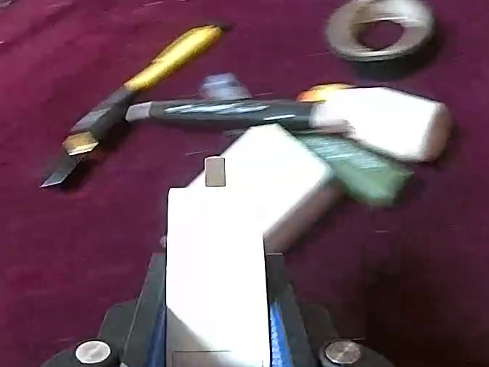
> To reach the green case at [365, 165], which way would the yellow-handled knife at [128, 92] need to slide across the image, right or left?
right
> The tape roll at [383, 27] is the goal; which way does the white charger at [214, 277] move relative to the camera: farther or closer?
farther
> which direction does the marker at [230, 112] need to be dragged to reach the tape roll at [383, 27], right or left?
right
